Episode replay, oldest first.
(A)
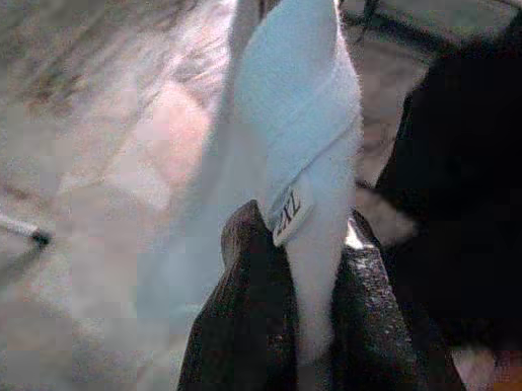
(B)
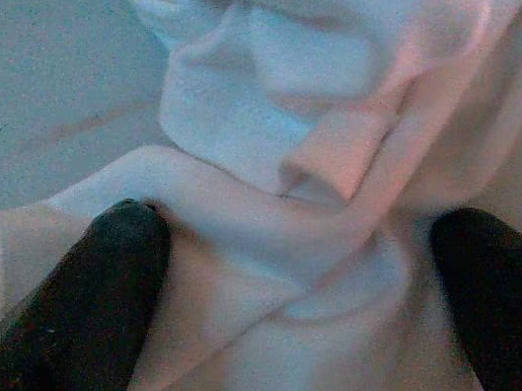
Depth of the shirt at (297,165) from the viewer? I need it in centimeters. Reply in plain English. Seen from the camera, the shirt at (297,165) lies at a depth of 8.1 cm.
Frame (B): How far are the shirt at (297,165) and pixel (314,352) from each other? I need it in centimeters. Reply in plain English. The vector from the shirt at (297,165) to pixel (314,352) has a length of 3.9 cm.
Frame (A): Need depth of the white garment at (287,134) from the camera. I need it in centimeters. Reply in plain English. The camera depth at the white garment at (287,134) is 6.5 cm.
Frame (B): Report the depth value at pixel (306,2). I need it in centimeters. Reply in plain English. Along the camera's viewing axis, pixel (306,2) is 7.0 cm out.
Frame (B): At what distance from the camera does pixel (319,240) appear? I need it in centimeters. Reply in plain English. The camera is separated from pixel (319,240) by 8.4 cm.
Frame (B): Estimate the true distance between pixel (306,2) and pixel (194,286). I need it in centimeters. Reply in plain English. In the real scene, pixel (306,2) and pixel (194,286) are separated by 6.0 cm, point to point.
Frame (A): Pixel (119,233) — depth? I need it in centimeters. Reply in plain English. The z-distance from the camera to pixel (119,233) is 83.9 cm.
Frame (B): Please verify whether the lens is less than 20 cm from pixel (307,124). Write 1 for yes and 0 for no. 1
